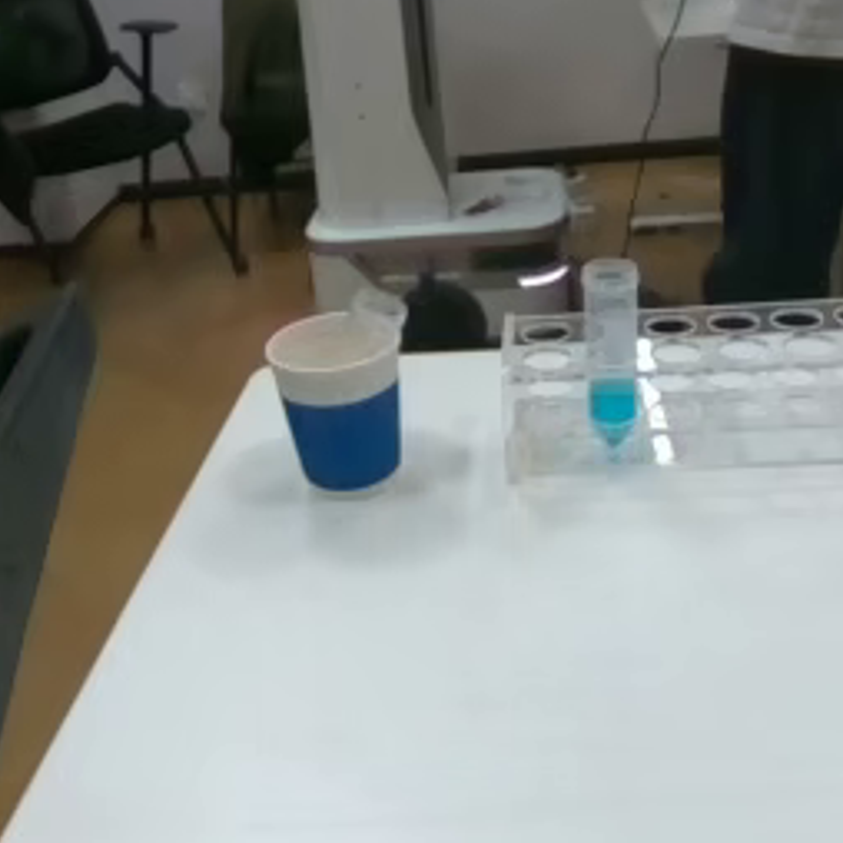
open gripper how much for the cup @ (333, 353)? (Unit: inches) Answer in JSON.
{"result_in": 2.6}
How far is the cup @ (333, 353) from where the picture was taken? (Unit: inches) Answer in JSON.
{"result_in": 25.0}
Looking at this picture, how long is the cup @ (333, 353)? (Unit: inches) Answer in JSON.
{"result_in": 4.1}
